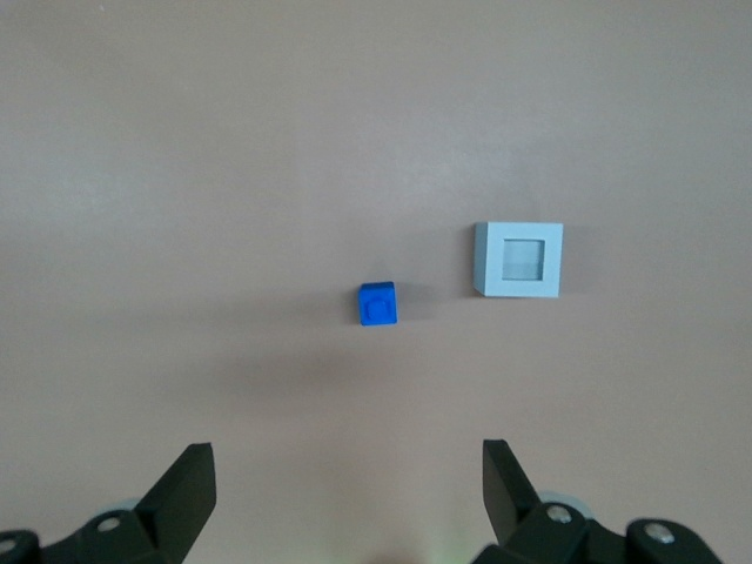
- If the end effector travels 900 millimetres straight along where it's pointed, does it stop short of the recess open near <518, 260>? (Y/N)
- N
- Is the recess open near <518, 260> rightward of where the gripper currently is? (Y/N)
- Y
